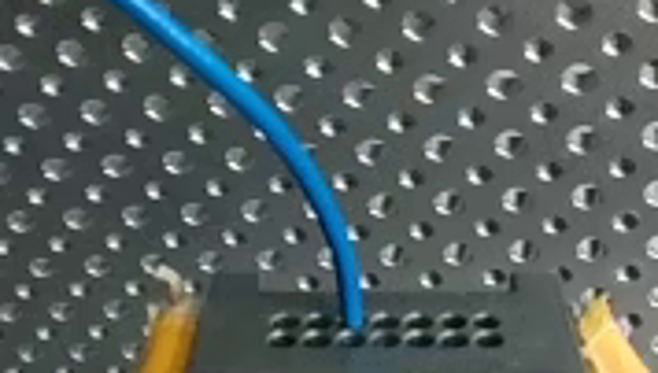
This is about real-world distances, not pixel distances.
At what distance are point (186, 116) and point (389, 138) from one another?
60 millimetres

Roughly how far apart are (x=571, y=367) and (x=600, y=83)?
0.609 feet

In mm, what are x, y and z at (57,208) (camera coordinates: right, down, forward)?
(-86, 7, 358)

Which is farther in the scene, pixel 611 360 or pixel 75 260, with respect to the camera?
pixel 75 260

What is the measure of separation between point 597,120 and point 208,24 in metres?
0.11

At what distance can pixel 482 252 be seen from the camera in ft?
1.11

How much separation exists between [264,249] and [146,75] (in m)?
0.07

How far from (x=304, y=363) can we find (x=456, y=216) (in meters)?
0.21

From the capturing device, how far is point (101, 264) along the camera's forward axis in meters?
0.37

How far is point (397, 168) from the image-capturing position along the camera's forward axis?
0.32 meters

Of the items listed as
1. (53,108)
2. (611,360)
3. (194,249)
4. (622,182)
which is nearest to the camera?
(611,360)

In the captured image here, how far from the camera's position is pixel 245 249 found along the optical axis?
0.35 metres

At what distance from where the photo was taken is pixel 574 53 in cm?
29.1

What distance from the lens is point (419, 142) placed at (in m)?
0.32

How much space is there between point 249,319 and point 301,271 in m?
0.22

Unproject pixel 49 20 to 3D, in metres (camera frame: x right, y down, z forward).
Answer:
(-0.078, -0.046, 0.314)

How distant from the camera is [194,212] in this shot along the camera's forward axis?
1.153ft

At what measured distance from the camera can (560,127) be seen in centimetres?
30.5

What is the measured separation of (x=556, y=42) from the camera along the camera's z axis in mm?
290

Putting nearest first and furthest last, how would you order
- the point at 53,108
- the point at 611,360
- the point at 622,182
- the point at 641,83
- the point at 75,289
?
1. the point at 611,360
2. the point at 641,83
3. the point at 622,182
4. the point at 53,108
5. the point at 75,289

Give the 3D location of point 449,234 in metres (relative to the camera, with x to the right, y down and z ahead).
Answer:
(0.036, 0.015, 0.335)

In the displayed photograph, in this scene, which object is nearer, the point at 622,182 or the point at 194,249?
the point at 622,182

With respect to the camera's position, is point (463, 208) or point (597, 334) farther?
point (463, 208)
